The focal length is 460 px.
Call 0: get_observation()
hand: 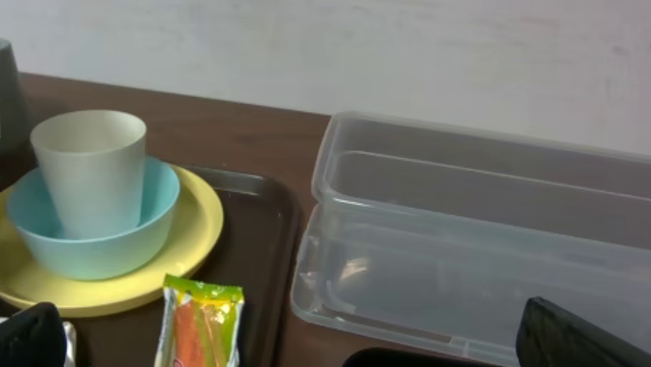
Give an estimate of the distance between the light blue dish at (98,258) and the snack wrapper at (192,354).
about 3.7 in

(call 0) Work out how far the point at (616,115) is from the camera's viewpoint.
about 22.7 in

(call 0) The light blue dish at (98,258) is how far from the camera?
about 11.3 in

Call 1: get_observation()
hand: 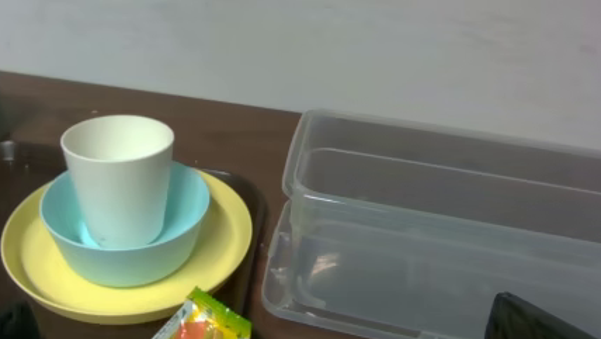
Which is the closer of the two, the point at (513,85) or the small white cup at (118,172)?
the small white cup at (118,172)

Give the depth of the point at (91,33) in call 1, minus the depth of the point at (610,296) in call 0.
11.8 in

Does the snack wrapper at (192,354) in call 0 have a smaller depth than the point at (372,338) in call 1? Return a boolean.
true

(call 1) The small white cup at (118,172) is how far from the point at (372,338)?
about 7.7 in

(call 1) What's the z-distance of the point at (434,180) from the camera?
about 15.0 in

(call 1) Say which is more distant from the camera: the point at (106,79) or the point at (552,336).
the point at (106,79)

